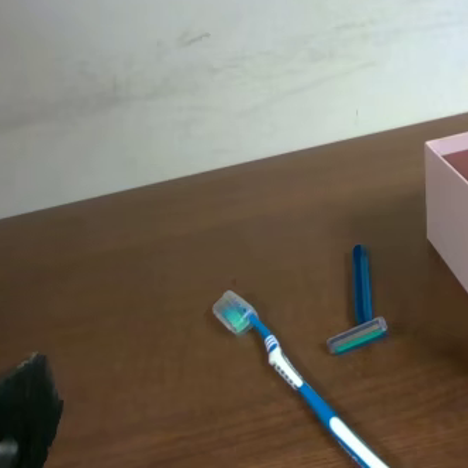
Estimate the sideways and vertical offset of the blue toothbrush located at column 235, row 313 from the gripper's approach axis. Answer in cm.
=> left: 3.6, down: 15.2
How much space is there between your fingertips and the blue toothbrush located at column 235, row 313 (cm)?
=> 26.4
